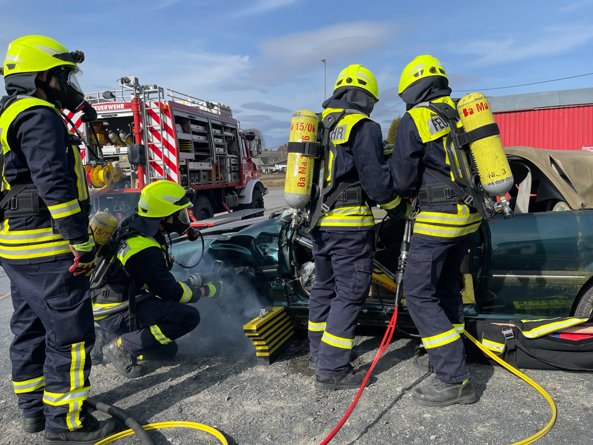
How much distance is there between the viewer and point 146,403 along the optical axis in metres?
2.80

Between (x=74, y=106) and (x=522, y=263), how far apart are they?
3104mm

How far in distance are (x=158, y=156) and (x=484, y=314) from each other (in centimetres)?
702

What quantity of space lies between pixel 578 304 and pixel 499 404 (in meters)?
1.11

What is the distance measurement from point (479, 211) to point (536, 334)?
3.33ft

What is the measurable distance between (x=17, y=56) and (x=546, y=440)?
11.3 ft

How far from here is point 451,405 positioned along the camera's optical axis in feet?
8.52

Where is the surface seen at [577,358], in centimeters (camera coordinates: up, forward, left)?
(-88, 283, -183)

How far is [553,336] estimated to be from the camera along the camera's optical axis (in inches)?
115

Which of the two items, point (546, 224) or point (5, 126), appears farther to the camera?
point (546, 224)

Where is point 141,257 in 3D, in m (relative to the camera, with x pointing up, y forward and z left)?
(-0.25, 3.07, 1.10)

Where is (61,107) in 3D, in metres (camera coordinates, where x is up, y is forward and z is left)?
(0.69, 2.59, 1.40)

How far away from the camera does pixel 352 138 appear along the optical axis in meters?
2.80

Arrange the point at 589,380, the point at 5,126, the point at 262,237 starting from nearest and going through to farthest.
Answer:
1. the point at 5,126
2. the point at 589,380
3. the point at 262,237

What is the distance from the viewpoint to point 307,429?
2.43m

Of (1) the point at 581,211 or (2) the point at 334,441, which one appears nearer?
(2) the point at 334,441

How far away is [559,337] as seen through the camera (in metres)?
2.89

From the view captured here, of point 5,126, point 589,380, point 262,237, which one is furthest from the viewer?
point 262,237

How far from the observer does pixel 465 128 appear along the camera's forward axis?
257cm

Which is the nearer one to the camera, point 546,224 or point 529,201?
point 546,224

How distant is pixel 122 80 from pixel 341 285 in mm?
6922

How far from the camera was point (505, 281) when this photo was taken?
3057 mm

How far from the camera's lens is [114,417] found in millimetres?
2576
